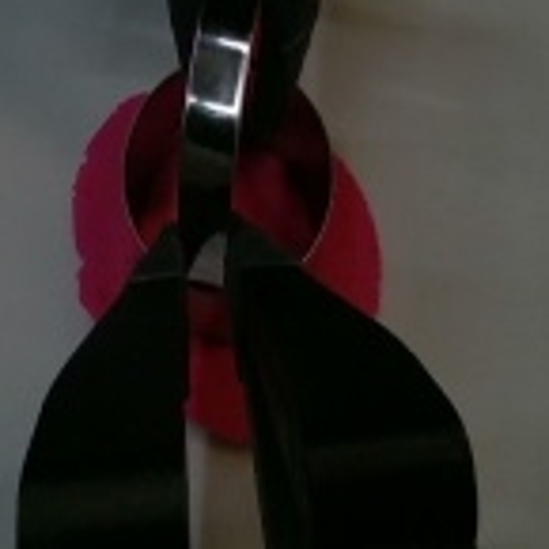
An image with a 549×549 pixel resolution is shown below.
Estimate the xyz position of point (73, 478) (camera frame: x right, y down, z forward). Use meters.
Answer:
(-0.025, 0.019, 0.072)

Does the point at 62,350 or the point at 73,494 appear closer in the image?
the point at 73,494

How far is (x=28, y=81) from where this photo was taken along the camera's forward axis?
0.16 metres

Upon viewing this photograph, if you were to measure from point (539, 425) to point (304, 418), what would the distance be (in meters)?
0.09

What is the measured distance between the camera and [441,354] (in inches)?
6.10

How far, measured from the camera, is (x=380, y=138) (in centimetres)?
16.7

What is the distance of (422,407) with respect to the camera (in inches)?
3.28

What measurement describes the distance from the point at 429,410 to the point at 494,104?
11.3cm

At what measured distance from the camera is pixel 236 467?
0.14 meters

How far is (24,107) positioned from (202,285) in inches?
2.77

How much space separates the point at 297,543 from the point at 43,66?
0.384 feet

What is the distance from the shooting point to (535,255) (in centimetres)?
16.5

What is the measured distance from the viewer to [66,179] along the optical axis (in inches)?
6.01

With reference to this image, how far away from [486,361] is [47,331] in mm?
109

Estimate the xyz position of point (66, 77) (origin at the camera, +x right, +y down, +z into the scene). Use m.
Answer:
(-0.059, -0.042, 0.160)

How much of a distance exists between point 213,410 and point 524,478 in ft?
0.24

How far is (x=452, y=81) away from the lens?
17.5 cm

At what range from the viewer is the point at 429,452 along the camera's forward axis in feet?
0.26

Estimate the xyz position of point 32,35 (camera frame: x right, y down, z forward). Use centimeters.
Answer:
(-7.0, -5.2, 16.1)
